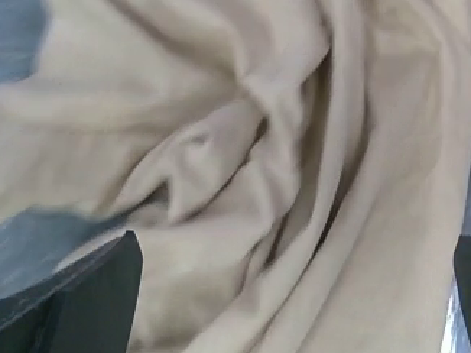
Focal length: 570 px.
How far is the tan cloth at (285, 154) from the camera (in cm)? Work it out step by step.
Actual span ≈ 23.4 cm
Edge pixels: (34, 74), (461, 211)
Span in pixels = √((461 - 34)² + (211 - 74)²) = 448 px
Depth = focal length · actual span / span in pixels = 570 · 23.4 / 448 = 29.8 cm
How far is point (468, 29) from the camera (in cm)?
28.7
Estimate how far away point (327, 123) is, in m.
0.275
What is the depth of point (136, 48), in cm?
29.0
